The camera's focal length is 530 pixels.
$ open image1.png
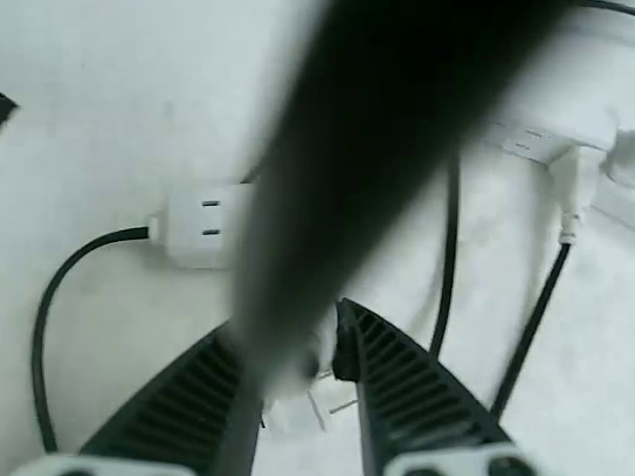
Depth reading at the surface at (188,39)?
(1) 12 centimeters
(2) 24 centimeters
(2)
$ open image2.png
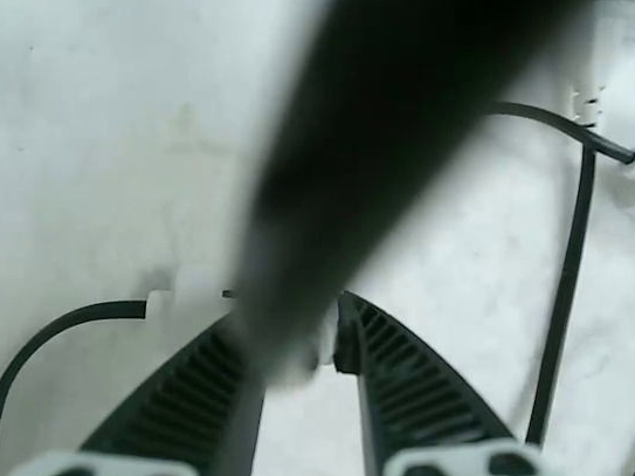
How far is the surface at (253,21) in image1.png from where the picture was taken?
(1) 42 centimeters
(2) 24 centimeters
(2)
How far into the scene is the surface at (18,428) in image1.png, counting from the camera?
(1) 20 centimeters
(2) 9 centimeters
(1)
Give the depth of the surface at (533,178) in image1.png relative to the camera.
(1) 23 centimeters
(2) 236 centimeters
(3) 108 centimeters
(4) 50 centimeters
(1)
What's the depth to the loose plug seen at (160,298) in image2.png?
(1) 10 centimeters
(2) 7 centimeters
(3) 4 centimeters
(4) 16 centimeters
(4)
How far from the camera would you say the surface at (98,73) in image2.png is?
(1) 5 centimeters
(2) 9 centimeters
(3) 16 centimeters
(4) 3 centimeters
(3)
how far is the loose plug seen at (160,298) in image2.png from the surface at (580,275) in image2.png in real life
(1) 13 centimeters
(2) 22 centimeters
(1)
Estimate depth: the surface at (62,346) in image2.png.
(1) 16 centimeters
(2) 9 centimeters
(1)
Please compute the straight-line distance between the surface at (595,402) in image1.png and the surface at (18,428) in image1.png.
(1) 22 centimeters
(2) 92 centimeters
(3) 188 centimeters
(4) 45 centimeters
(1)
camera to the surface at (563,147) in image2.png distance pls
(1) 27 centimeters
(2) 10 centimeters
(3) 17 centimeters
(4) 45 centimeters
(3)
